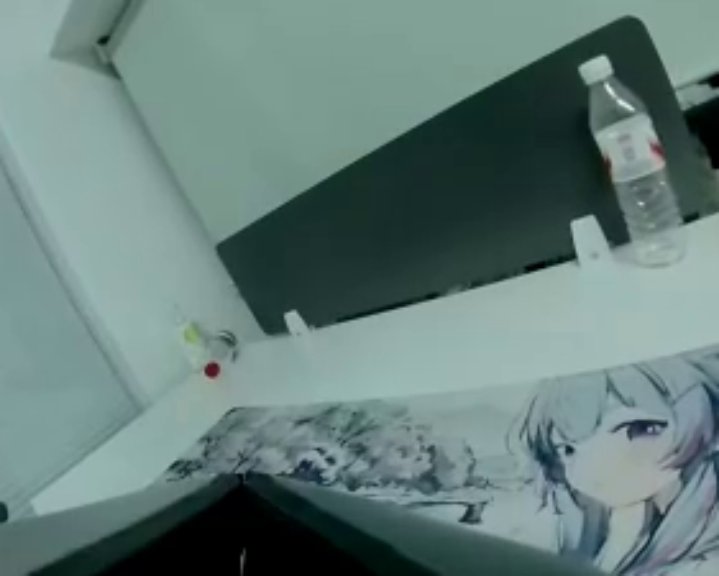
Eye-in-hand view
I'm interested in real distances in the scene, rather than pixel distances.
I'm wondering how far the spot at (172, 226) is from the spot at (528, 364). Reply in plain English. ~929 mm
How far is the spot at (231, 93) located from the spot at (154, 464)? Reply in plain English. It's about 786 mm.
Which one is closer up, the spot at (528, 364) or the spot at (203, 16)? Reply in plain English. The spot at (528, 364) is closer to the camera.
Looking at this photo, what's the depth of the spot at (231, 93)? Reply in plain English. The depth is 793 mm.
How far from the camera would you say the spot at (502, 369) is? Reply in plain English. Somewhere near 395 mm.
Tell me: the spot at (172, 226) or the spot at (154, 464), which is nearer the camera? Reply in plain English. The spot at (154, 464), by the look of it.
What's the distance from my viewpoint to the spot at (513, 183)? Reply in plain English. Approximately 503 mm.
